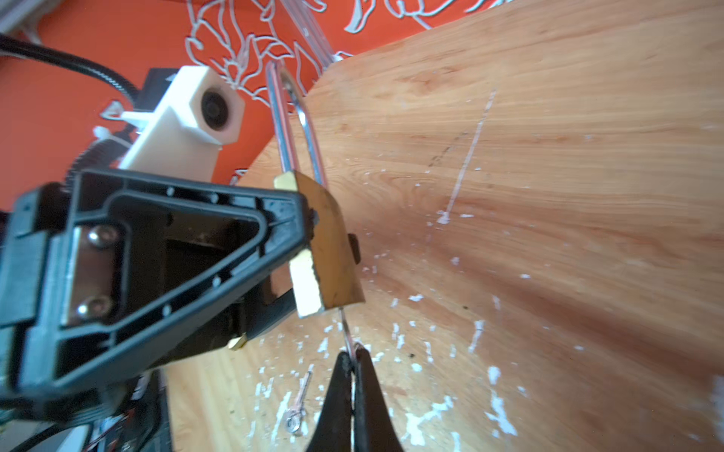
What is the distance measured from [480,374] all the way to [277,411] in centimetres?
18.2

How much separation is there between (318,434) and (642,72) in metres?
0.334

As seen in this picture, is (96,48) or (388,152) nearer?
(388,152)

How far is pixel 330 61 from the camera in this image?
2.490 feet

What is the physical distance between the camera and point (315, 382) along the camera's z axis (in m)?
0.230

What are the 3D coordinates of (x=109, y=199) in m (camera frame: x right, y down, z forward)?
(-0.079, -0.006, 0.082)

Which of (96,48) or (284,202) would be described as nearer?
(284,202)

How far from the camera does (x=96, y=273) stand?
7.9cm

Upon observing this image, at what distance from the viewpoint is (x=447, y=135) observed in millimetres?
305

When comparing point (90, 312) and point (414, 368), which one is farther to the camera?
point (414, 368)

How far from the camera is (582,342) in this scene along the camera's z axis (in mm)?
147

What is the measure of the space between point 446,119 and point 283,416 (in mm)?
349

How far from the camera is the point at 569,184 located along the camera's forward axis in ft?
0.647

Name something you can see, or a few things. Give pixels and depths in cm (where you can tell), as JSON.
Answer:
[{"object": "wooden tabletop", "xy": [549, 176], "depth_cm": 21.0}, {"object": "thin silver key", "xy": [346, 330]}]

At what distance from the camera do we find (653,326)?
13.6cm

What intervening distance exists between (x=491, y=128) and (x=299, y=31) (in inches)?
26.40

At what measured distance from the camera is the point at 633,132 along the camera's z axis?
0.629 ft

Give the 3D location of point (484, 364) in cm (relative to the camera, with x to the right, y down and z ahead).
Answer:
(8.7, 9.1, 16.8)
